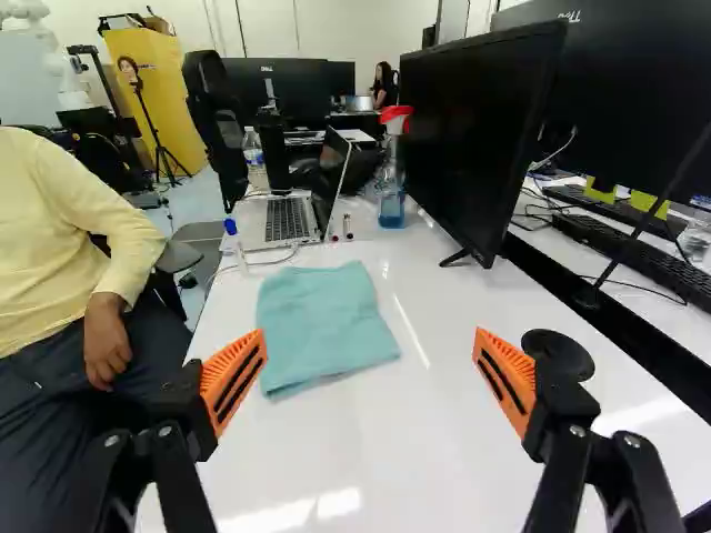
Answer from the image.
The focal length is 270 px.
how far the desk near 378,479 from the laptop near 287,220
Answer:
23 inches
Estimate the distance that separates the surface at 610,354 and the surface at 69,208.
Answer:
40 inches
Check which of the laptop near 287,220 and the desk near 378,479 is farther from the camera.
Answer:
the laptop
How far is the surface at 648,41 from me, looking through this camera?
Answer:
16 inches
